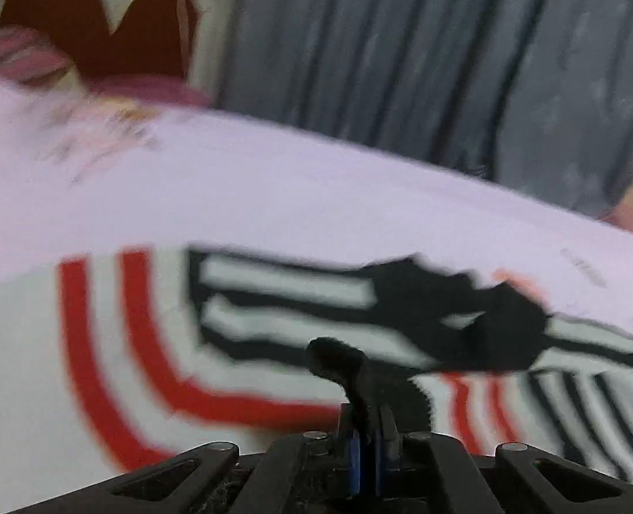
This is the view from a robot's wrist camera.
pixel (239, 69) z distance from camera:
143 centimeters
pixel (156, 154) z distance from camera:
40 centimeters
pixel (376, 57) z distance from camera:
139 centimeters
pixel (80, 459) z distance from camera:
16 centimeters
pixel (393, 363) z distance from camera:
25 centimeters
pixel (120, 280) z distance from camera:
24 centimeters
